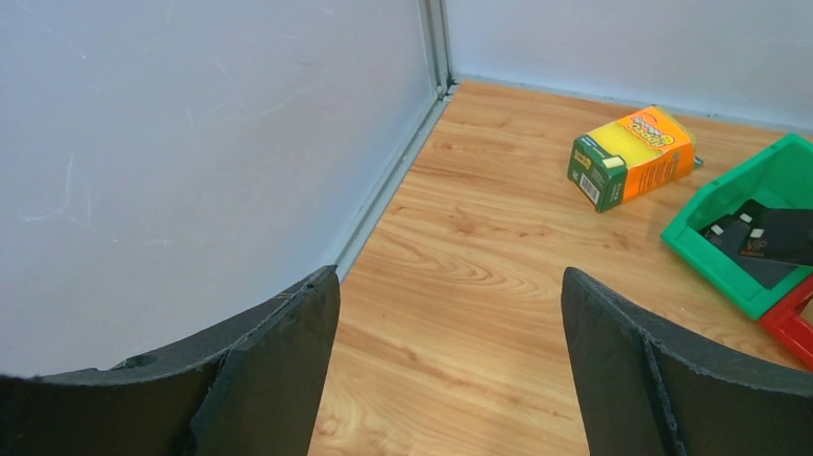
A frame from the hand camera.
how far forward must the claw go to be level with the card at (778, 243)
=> 6.3 in.
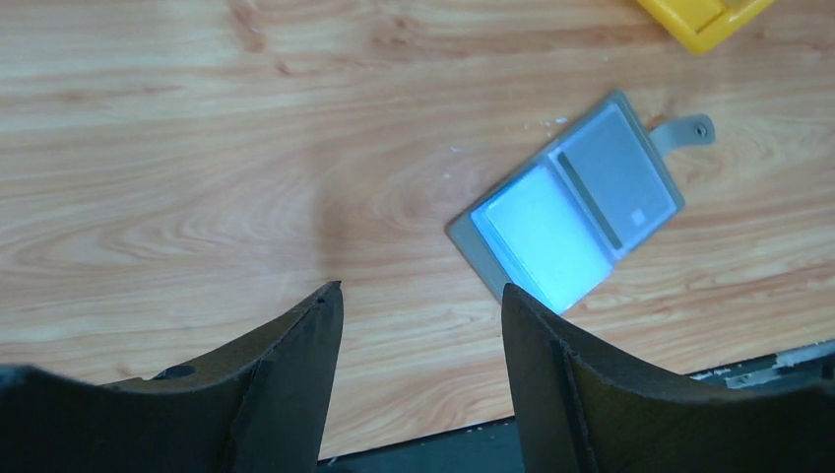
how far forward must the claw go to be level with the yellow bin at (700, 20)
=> 7.7 in.
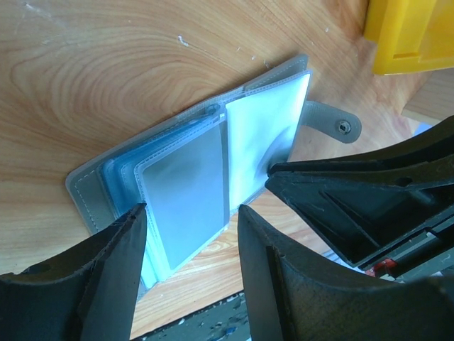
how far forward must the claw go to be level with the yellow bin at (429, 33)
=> 5.5 in.
